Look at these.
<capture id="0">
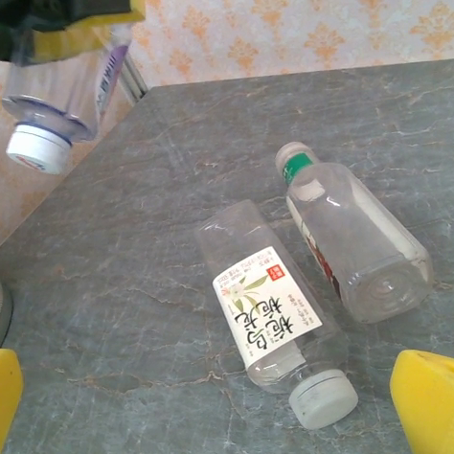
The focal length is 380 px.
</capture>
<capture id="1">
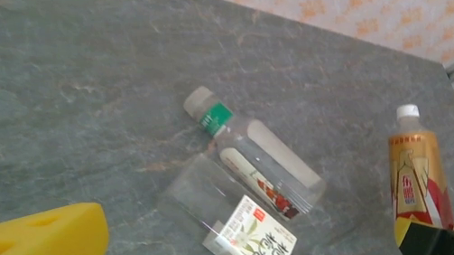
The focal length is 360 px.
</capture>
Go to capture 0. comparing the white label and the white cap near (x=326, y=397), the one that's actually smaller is the white cap.
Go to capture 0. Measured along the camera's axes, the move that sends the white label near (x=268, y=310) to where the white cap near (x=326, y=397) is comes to 0.027 m to the right, 0.043 m down and 0.043 m back.
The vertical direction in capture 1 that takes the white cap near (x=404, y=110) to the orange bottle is down.
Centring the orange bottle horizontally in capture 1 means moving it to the left.
